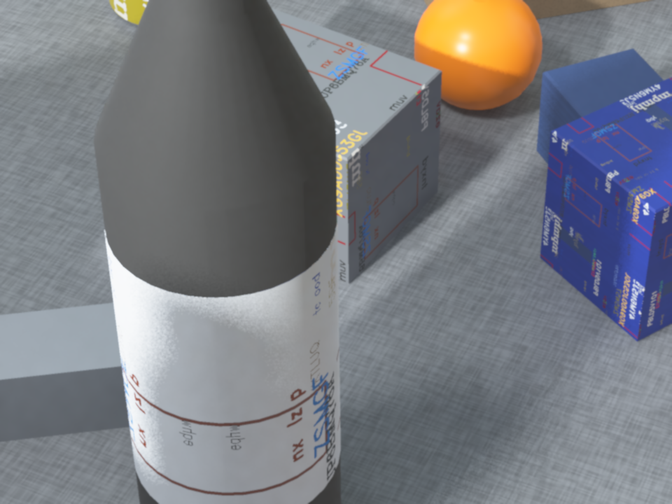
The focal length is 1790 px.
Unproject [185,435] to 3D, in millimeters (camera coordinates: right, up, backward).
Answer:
(-51, -62, -602)

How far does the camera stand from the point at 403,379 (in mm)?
739

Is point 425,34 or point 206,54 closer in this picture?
point 206,54

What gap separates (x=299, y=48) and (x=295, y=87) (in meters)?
0.261

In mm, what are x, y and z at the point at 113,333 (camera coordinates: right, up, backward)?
(-88, -32, -712)

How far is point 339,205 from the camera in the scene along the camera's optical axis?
75.6 cm

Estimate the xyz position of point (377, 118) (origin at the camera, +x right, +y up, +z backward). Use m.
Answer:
(0.018, 0.056, -0.757)

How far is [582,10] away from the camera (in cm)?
93.9

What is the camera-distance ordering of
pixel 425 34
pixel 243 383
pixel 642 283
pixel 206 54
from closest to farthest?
1. pixel 206 54
2. pixel 243 383
3. pixel 642 283
4. pixel 425 34

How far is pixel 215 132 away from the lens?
1.726 feet

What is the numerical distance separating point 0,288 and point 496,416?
226 mm

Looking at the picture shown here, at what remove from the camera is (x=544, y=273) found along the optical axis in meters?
0.787

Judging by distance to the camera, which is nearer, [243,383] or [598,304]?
[243,383]

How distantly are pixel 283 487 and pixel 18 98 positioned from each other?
339 mm

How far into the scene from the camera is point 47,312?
0.721m

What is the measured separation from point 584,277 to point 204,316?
10.01 inches

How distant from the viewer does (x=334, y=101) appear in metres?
0.767

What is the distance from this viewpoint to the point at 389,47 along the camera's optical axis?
3.013 ft

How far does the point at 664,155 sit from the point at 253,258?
247 millimetres

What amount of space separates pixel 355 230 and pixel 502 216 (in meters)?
0.083

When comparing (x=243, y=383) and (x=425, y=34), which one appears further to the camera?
(x=425, y=34)

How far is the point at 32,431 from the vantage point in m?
0.714

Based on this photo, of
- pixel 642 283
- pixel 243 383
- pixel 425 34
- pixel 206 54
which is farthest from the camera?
pixel 425 34
